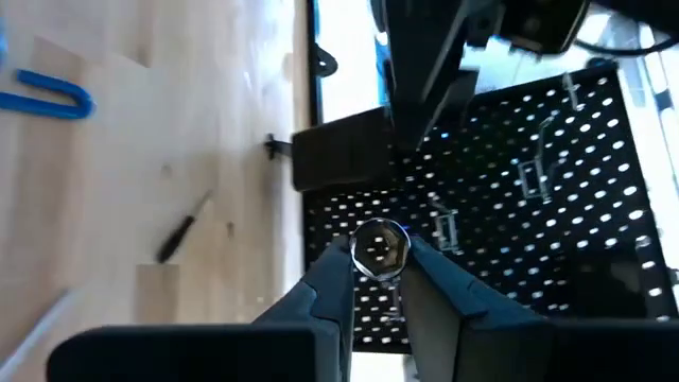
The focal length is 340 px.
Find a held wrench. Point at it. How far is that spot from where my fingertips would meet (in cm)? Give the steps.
Where the fingertips would meet: at (379, 249), depth ~ 10.9 cm
Held wrench: at (381, 243), depth ~ 9.7 cm
Ahead = object depth - fingertip depth = 9.7 - 10.9 = -1.2 cm
Right of the fingertips ~ -0.1 cm
Down from the fingertips ~ -0.4 cm
Straight-line distance = sqrt(ahead**2 + right**2 + down**2) = sqrt((-1.2)**2 + (-0.1)**2 + (-0.4)**2) = 1.3 cm
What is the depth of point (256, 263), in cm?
42.9
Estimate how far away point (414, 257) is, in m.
0.088
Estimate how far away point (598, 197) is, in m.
0.361
